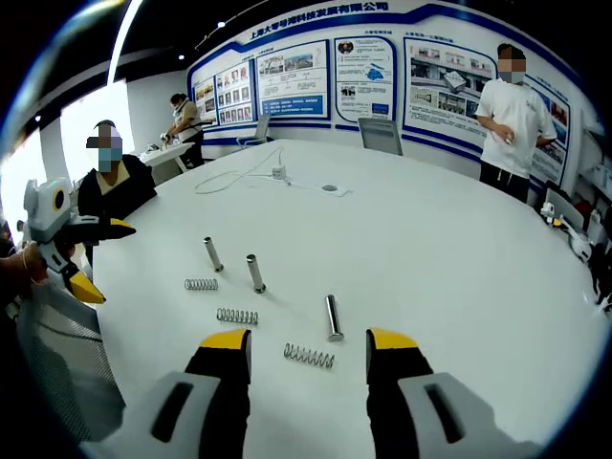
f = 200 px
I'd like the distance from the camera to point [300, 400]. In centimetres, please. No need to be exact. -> It's about 14 cm away.
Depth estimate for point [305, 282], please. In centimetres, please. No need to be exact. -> It's roughly 27 cm from the lens.
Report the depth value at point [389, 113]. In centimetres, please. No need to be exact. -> The depth is 166 cm.
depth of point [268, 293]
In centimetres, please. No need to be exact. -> Its depth is about 25 cm.
